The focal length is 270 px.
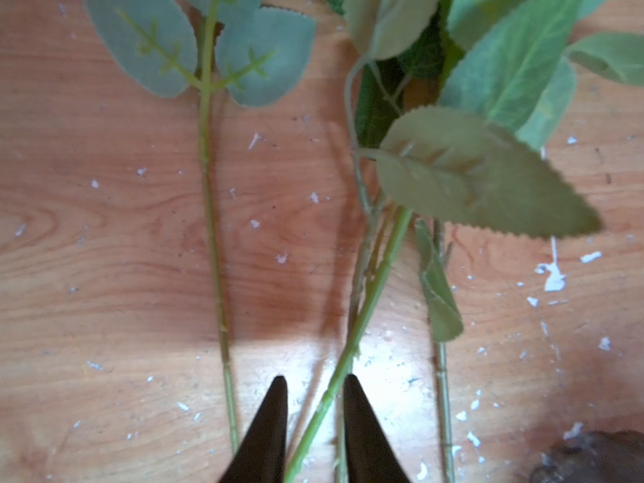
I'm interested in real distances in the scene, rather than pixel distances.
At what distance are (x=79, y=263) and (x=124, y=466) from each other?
0.281ft

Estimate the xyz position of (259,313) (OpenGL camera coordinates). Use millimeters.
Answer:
(-27, -29, -119)

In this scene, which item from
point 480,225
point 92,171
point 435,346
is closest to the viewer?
point 480,225

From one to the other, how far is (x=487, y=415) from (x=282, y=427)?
0.114m

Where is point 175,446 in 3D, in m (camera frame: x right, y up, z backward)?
(-0.065, -0.085, -0.122)

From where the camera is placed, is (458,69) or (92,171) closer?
(458,69)

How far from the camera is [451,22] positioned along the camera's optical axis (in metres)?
0.077

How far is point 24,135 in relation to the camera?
3.94 inches

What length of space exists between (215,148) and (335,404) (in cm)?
11.8

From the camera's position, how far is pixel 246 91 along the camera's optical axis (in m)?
0.106

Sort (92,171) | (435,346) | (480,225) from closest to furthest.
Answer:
(480,225)
(92,171)
(435,346)

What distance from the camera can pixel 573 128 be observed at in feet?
0.415

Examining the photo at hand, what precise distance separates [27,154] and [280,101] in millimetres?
100

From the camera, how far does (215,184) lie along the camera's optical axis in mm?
110

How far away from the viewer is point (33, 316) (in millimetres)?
108

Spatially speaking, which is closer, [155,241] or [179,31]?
[179,31]

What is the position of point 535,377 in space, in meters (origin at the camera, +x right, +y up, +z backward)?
(0.105, -0.062, -0.140)

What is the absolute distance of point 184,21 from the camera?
3.41 inches

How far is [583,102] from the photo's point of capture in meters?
0.126

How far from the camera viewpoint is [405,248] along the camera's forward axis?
124 millimetres

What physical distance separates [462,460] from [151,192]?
0.186 m

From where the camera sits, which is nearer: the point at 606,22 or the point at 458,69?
the point at 458,69

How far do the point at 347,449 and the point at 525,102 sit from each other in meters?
0.118
